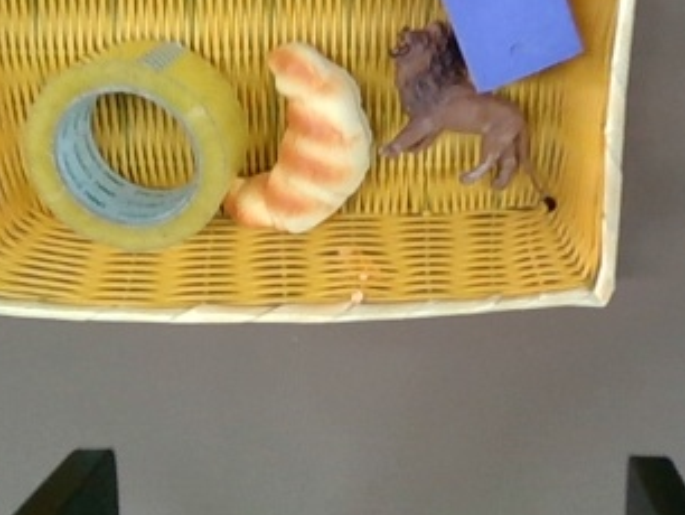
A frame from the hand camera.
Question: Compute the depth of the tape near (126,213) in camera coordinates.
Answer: Approx. 0.493 m.

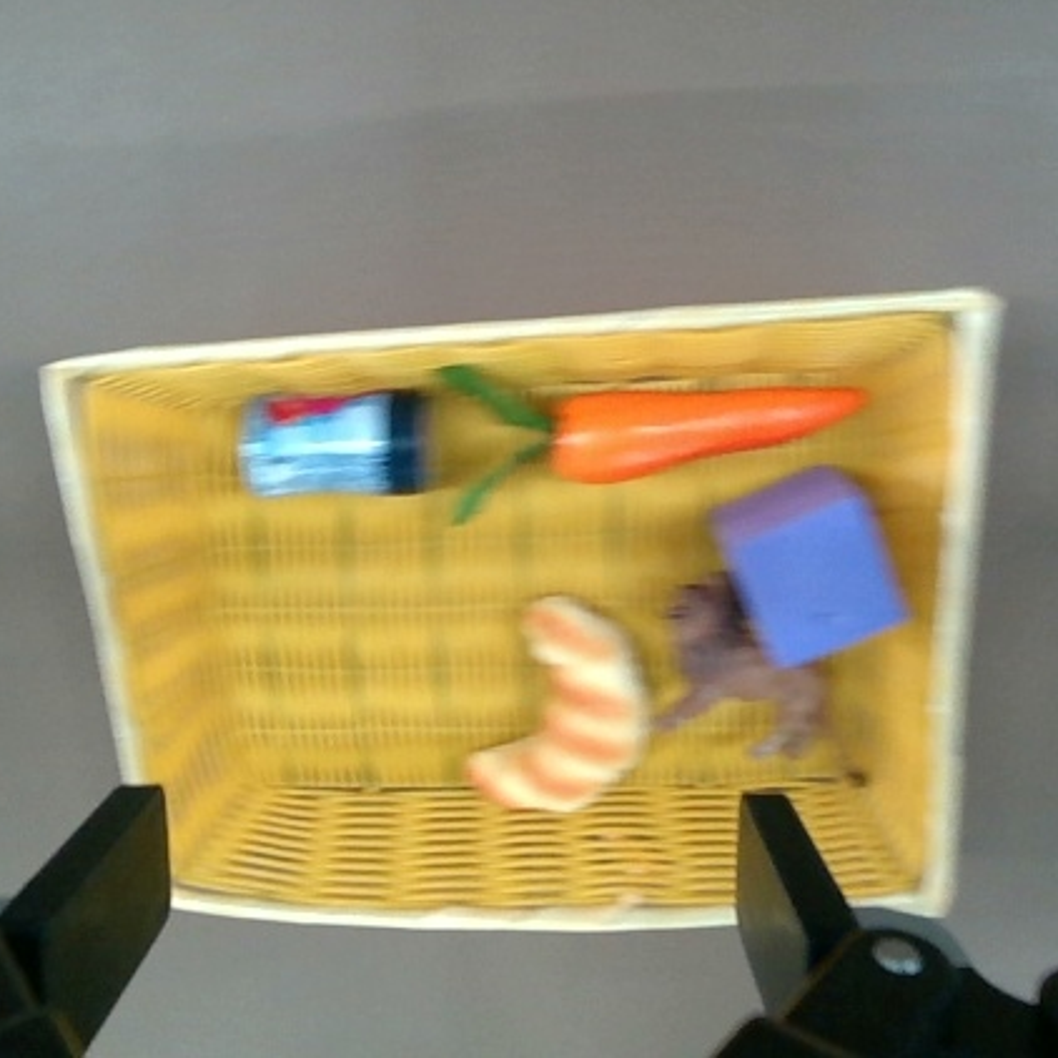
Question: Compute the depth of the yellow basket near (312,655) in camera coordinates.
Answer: Approx. 0.507 m.

